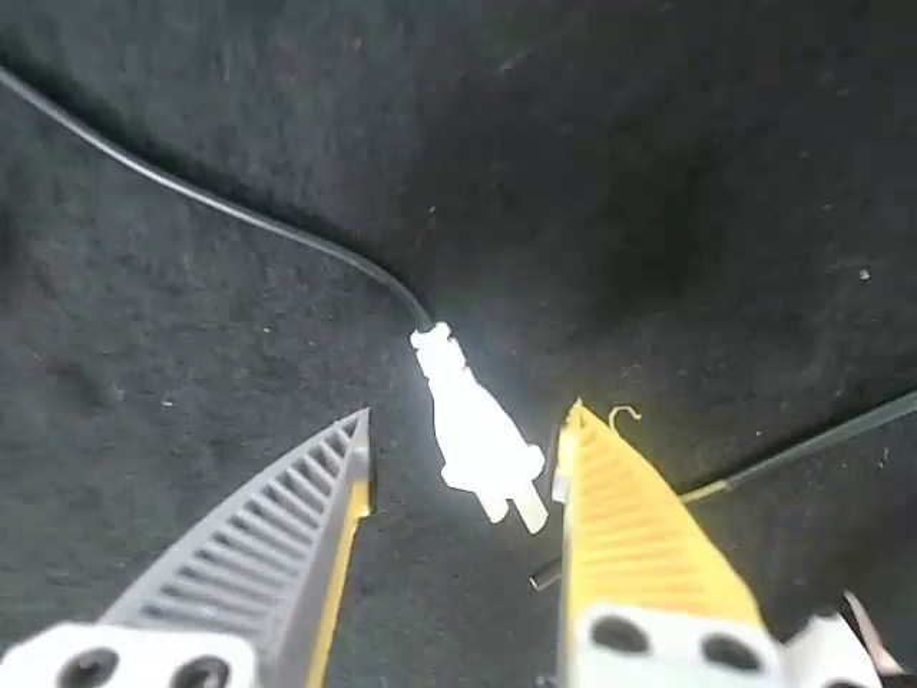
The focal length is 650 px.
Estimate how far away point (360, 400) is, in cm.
14.9
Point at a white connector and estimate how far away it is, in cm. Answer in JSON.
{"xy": [492, 465], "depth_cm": 15.3}
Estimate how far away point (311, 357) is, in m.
0.14
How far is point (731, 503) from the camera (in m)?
0.17
